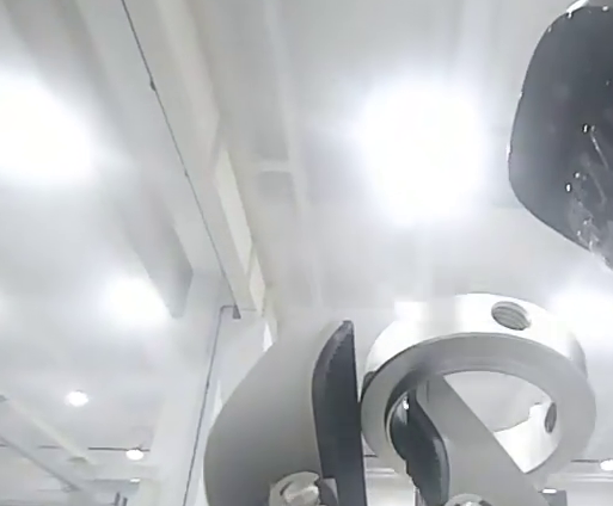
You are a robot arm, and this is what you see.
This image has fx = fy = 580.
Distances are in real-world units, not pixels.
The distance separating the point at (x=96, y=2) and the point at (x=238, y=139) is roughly 1.42 meters.
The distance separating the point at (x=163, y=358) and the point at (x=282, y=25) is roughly 3.34 meters.
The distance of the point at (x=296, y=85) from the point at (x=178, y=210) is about 1.40 meters.
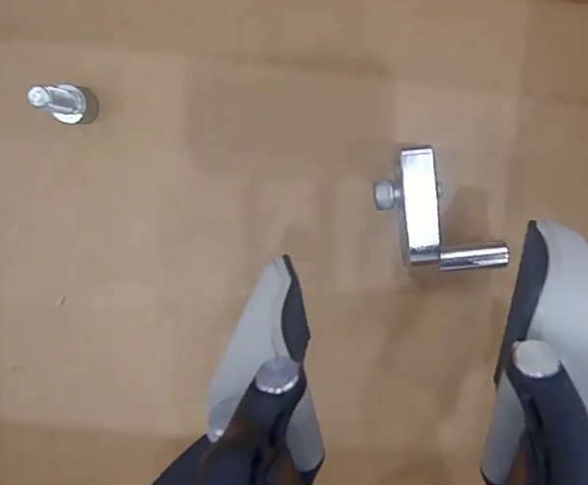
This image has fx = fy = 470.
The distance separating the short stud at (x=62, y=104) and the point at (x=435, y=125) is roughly 0.12 meters.
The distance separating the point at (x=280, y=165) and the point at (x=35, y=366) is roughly 0.12 meters.
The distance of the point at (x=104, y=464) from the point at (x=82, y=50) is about 0.15 meters.
